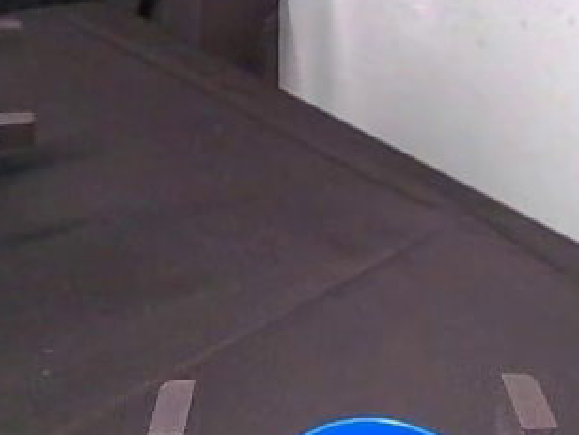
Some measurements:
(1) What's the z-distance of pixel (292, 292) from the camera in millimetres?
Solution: 420
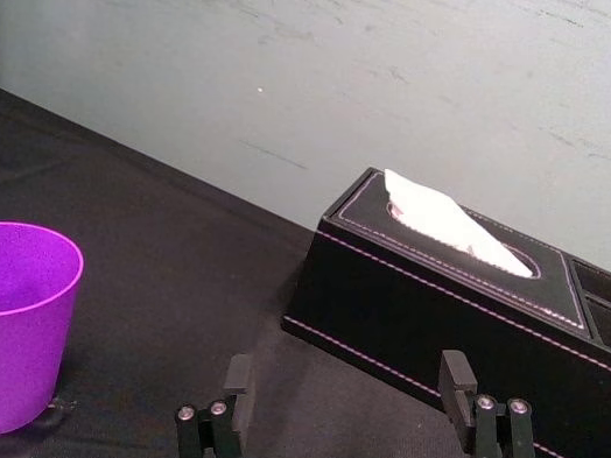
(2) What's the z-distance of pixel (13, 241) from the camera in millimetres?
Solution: 220
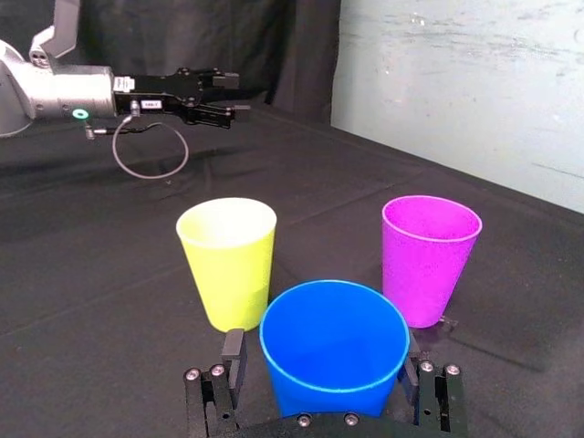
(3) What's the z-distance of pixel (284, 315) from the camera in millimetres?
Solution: 183
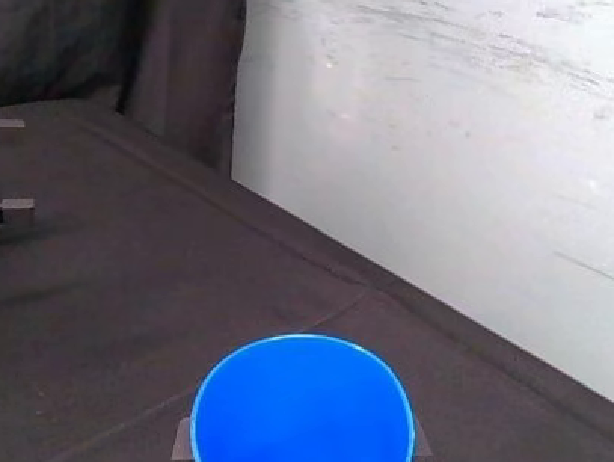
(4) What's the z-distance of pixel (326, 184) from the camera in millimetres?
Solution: 936
